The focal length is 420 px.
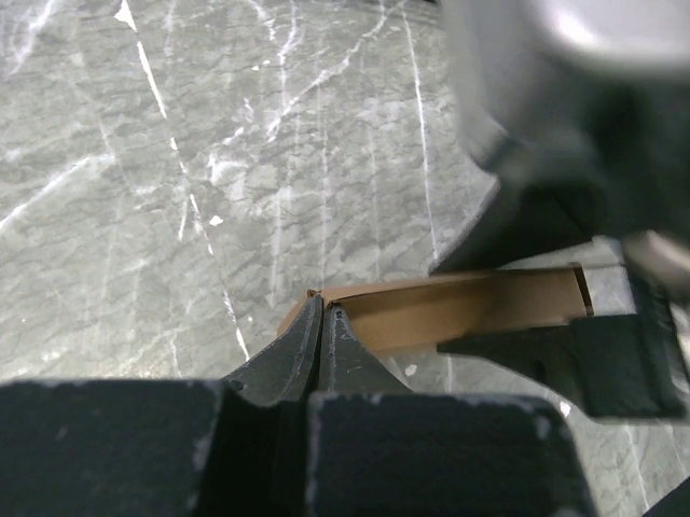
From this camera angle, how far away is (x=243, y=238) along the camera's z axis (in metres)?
0.246

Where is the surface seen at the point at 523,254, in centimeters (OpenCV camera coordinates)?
(7.1, -0.3, 16.6)

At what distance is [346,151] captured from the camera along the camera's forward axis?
0.948 feet

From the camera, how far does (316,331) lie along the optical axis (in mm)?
112

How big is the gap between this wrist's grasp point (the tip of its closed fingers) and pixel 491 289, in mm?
67

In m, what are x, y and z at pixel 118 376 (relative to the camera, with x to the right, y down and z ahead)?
(-0.109, 0.056, 0.203)

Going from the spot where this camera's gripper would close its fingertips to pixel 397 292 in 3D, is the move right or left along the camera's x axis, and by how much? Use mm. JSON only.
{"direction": "right", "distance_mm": 26}

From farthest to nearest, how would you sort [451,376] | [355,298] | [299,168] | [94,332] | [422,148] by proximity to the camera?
[422,148] → [299,168] → [451,376] → [94,332] → [355,298]

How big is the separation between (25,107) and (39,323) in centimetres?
12.8

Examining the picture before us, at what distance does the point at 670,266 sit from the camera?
0.270ft

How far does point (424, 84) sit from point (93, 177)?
246 mm

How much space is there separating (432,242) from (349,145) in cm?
8.8

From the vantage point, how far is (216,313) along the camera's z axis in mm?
226

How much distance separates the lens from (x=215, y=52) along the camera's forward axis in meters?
0.288

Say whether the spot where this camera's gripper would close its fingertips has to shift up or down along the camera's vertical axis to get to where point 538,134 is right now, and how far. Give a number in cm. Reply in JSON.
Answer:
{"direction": "up", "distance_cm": 3.2}

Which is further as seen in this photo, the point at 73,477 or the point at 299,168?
the point at 299,168

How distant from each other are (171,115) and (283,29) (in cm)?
11.5

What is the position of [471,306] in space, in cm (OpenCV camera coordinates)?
(5.0, 1.8, 16.4)

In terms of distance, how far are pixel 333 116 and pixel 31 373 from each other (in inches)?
9.08

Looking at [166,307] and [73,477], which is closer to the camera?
[73,477]

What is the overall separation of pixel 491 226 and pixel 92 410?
0.143 metres

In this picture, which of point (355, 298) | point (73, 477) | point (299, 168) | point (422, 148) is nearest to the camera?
point (73, 477)

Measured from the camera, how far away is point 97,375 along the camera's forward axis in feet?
0.658

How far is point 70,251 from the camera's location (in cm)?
21.7

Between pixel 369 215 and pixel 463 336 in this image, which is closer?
pixel 463 336

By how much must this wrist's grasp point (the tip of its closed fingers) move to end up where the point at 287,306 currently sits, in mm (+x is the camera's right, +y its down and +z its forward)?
(-26, 8, 89)

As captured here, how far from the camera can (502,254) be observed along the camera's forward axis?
164 mm
